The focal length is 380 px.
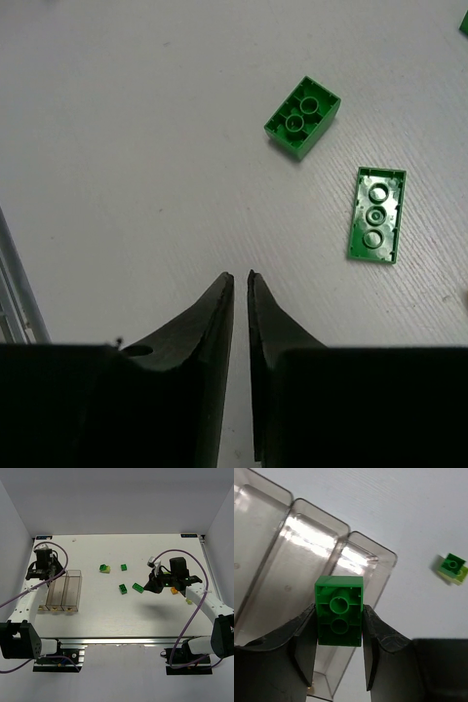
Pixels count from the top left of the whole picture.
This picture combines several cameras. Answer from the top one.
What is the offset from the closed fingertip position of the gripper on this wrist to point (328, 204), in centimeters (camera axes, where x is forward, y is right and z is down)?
(12.6, 6.6, -4.0)

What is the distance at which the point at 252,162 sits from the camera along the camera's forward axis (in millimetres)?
296

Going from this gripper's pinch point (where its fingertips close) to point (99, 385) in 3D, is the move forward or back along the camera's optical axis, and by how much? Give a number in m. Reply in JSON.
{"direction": "back", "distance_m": 0.111}

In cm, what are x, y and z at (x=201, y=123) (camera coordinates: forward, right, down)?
(31.3, -2.6, -9.0)

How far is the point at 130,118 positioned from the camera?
13.06 inches

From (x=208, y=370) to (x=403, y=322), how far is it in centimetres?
20.1

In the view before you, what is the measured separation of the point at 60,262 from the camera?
33.1cm

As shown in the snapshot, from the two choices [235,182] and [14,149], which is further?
[14,149]

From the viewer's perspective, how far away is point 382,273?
25.9 cm

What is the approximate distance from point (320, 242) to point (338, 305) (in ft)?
0.151

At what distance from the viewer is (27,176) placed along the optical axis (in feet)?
1.157

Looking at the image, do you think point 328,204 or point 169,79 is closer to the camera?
point 328,204

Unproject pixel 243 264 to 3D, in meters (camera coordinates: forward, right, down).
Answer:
(0.287, 0.008, 0.023)

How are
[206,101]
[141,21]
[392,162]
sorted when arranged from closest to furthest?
[392,162]
[206,101]
[141,21]

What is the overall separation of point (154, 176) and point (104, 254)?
76 millimetres

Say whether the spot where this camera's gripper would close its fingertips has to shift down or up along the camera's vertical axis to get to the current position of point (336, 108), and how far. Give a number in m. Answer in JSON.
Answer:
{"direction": "up", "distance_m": 0.108}

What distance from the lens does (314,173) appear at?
11.08 inches

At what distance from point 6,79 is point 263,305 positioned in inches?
15.19

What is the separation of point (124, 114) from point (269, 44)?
5.32 inches

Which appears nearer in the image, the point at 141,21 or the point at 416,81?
the point at 416,81

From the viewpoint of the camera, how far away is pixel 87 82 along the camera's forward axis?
34.9cm

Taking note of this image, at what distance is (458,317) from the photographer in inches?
9.51

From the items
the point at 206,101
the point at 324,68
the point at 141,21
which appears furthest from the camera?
the point at 141,21

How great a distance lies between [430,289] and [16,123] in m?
0.379

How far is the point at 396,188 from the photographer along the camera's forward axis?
0.852 ft

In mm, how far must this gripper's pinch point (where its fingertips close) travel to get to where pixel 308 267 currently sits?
134

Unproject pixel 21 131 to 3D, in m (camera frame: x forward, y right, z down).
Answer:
(0.362, -0.195, -0.094)
